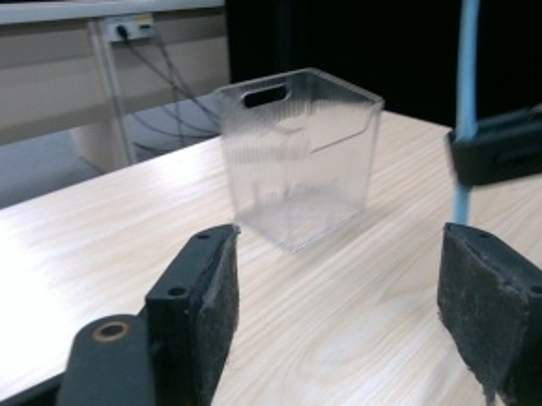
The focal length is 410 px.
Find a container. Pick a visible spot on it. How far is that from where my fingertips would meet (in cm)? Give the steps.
Where the fingertips would meet: pixel (342, 251), depth ≈ 11.4 cm
Container: pixel (298, 116), depth ≈ 38.2 cm
Forward = object depth − fingertip depth = 38.2 − 11.4 = 26.8 cm
Right of the fingertips ≈ -1.9 cm
Down from the fingertips ≈ -10.9 cm
Straight-line distance = √(forward² + right² + down²) = √(26.8² + (-1.9)² + (-10.9)²) = 29.0 cm
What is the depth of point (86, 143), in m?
1.775
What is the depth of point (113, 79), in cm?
143.5
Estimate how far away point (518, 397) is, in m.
0.074
